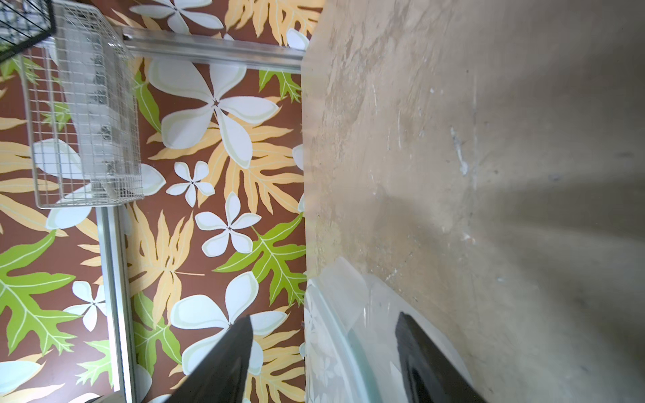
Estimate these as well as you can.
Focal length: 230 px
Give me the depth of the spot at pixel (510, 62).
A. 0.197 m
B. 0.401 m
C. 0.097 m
C.
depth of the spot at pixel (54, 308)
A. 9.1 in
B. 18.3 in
B.
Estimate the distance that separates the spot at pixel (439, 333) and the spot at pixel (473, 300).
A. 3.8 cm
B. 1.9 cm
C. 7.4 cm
A.
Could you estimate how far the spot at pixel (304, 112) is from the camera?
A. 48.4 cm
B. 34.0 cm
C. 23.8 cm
A.
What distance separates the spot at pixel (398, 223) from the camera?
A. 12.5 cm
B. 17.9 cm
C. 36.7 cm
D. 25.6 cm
B.
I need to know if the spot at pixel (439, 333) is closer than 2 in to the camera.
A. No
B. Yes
A.
